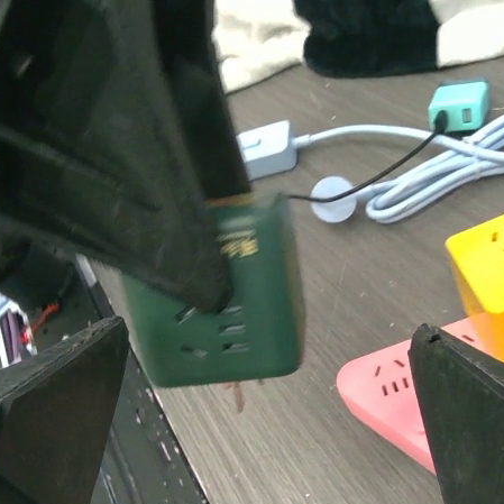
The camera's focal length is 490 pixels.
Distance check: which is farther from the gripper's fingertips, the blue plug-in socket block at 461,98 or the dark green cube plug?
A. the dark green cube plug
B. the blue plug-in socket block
B
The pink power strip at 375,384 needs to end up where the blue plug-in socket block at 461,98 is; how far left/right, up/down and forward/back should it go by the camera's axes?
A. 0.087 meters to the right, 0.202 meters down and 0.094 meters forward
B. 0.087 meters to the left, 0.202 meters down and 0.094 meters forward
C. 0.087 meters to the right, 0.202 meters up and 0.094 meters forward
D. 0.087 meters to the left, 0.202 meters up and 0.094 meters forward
C
